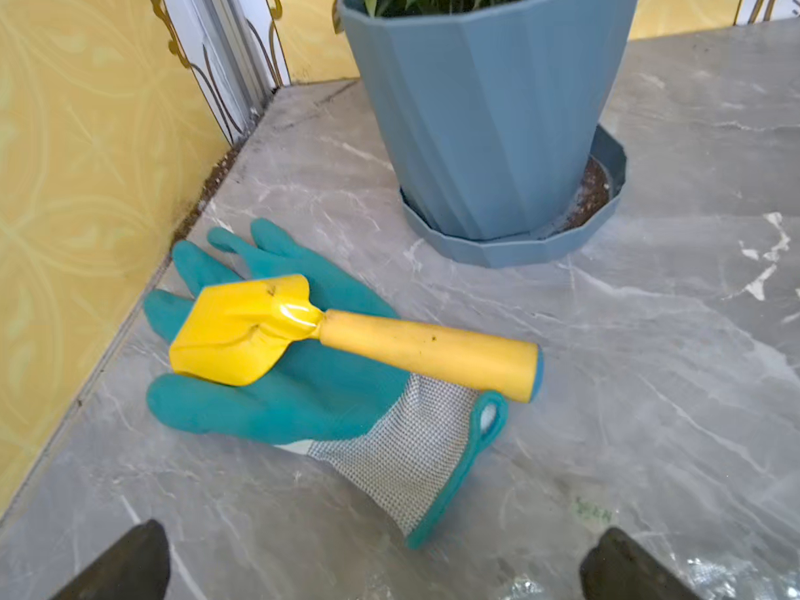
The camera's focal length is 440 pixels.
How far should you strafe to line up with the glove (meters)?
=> 0.017 to the right
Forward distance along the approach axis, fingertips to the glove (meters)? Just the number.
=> 0.095
